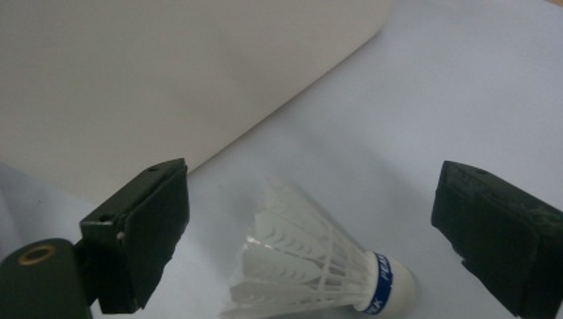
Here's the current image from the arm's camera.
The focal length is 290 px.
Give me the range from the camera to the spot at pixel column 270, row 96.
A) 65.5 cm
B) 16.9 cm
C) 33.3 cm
B)
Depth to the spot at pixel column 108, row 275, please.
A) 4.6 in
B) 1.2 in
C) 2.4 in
C)
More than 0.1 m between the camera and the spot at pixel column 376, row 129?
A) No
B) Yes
B)
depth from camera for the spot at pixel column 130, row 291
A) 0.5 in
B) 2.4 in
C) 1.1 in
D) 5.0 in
B)
